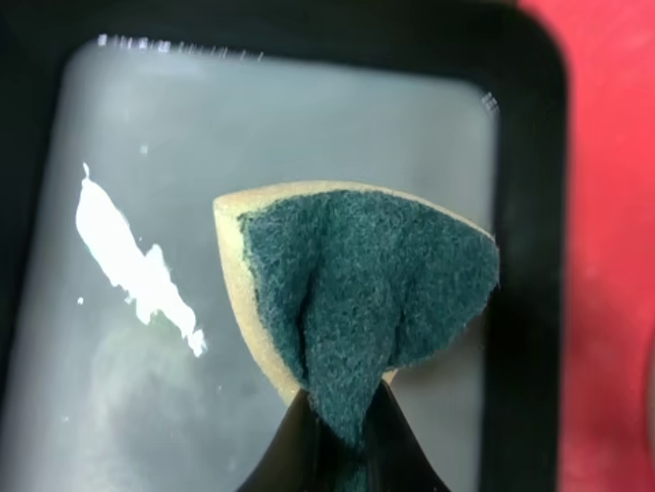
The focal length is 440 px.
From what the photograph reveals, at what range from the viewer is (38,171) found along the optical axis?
16.7cm

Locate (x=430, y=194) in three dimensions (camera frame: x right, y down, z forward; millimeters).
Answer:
(40, -20, 171)

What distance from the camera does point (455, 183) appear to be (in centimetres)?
17.1

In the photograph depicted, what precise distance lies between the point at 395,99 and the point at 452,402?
11.9 cm

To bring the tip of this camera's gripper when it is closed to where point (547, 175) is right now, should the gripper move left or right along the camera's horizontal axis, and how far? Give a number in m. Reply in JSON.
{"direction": "right", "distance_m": 0.069}

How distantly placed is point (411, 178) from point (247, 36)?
0.082m

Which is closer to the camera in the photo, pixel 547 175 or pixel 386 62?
pixel 547 175

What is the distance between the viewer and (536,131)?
14.9cm

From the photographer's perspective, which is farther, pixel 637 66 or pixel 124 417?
pixel 637 66

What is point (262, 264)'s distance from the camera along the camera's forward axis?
0.264ft

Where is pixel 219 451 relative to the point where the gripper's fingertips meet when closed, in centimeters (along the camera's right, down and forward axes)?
(-4.2, 3.9, 6.4)

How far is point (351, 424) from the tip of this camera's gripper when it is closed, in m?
0.016

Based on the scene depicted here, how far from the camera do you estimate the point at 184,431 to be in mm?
160

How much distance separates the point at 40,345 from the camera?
162mm

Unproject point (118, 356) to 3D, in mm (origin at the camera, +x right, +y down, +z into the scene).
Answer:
(-75, 40, 162)

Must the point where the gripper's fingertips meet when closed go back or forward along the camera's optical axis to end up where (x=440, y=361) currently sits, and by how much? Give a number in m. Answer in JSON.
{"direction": "forward", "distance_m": 0.068}

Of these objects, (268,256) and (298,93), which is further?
(298,93)

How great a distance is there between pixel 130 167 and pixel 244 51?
2.48 inches

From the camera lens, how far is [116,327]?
0.163 metres

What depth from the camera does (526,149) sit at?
0.155 meters

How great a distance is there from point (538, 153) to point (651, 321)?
0.279ft

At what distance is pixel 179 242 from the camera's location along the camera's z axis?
0.549 ft

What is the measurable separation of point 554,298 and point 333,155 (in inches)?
3.68

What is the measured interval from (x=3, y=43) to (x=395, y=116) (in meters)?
0.136

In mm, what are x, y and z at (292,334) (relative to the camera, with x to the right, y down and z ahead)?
(-6, 16, 83)

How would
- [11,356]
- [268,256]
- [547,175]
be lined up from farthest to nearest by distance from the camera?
[11,356], [547,175], [268,256]

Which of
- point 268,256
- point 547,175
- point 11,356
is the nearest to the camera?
point 268,256
